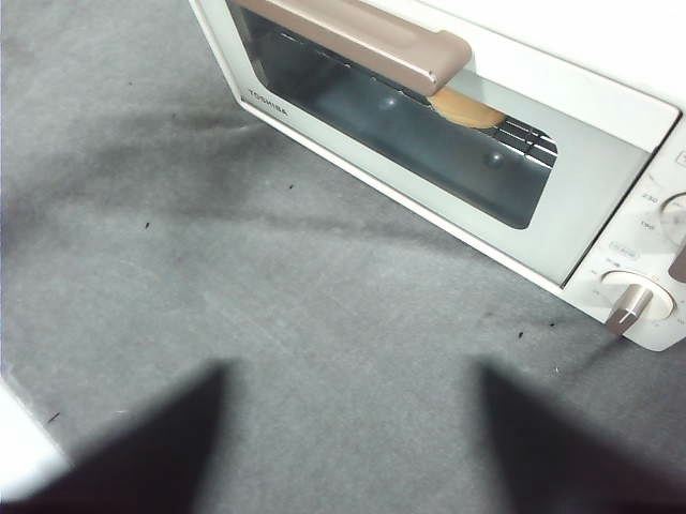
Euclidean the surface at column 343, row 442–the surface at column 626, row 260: 7.9 inches.
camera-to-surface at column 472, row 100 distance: 9.3 inches.
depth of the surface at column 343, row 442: 12.5 inches.
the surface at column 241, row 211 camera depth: 16.1 inches.
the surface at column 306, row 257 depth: 15.0 inches.
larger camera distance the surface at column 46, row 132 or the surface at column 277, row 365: The surface at column 46, row 132.
